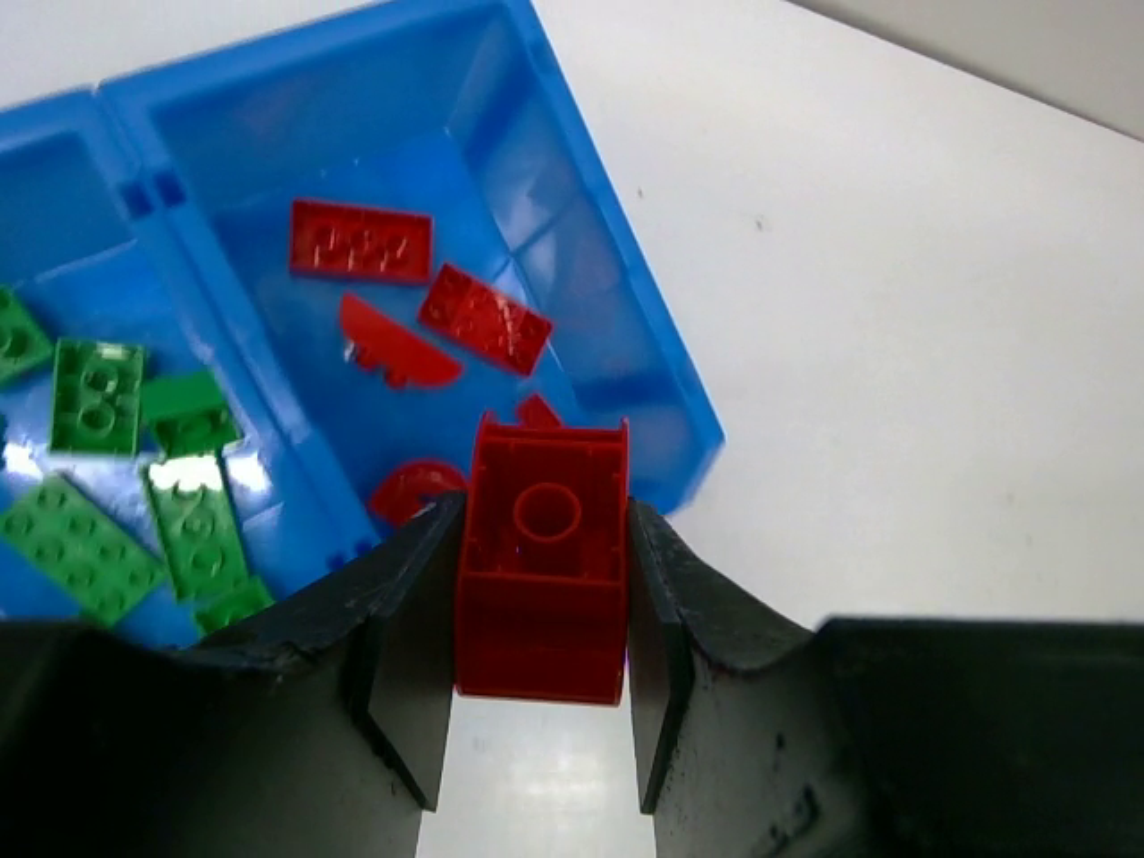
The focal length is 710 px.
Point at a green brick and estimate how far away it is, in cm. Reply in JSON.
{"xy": [192, 513], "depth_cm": 31.1}
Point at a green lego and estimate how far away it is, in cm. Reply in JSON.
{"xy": [54, 526], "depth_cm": 29.3}
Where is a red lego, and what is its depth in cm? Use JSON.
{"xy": [462, 308], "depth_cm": 34.6}
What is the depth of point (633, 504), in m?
0.139
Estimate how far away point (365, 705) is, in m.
0.078
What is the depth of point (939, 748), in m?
0.031
